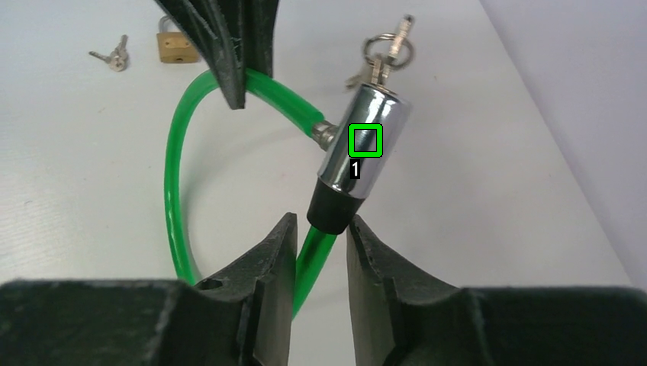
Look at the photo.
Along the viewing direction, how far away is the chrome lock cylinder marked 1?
11.4 cm

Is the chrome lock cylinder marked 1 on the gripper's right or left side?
right

